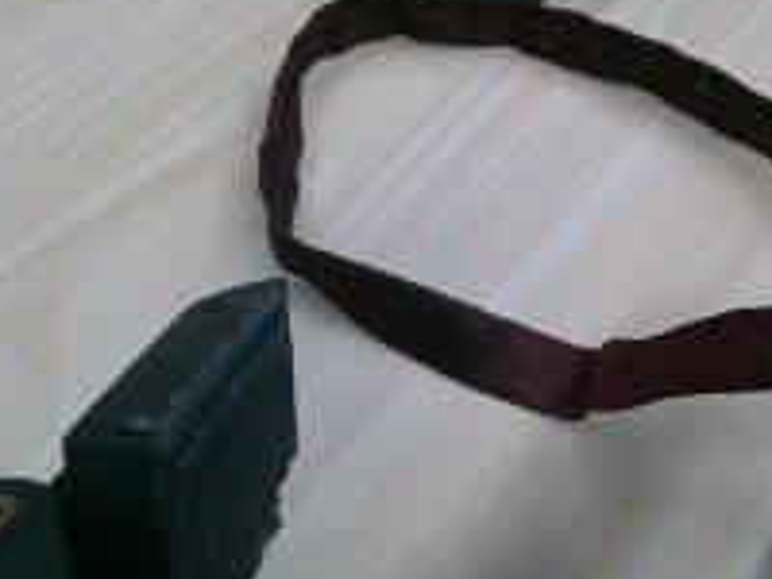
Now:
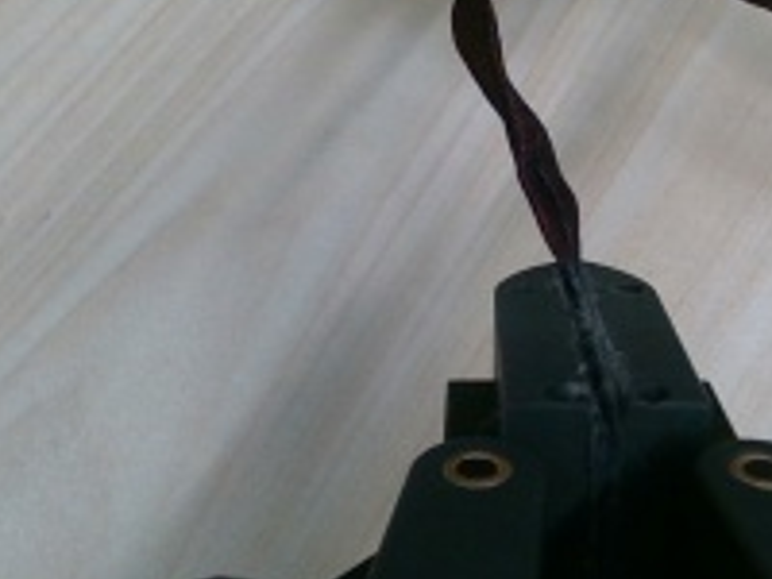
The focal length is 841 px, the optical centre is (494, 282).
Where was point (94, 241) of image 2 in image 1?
[100, 177]
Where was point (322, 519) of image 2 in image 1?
hidden
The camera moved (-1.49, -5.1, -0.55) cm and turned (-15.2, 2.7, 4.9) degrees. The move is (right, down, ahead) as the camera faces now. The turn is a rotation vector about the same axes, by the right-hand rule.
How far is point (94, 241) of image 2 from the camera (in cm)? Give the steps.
Match in image 1: (100, 177)
Lens distortion: small
Corrected for the turn = (100, 177) rotated by (15.2, -2.7, -4.9) degrees = (3, -28)
Parallax in y = -28 - 241 = -269 px
Pixels from centre = -28 - 282 = -310 px
Depth = (focal length * move down - pixels from centre * move ahead) / parallax = (841 * (-5.1) - (-310) * (-0.55)) / (-269) = (-4289.1 - 170.5) / (-269) = -4459.6 / (-269) = 16.6 cm
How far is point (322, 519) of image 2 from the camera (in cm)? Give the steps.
Match in image 1: hidden, so can't triangulate
Estimated depth ~ 15.6 cm
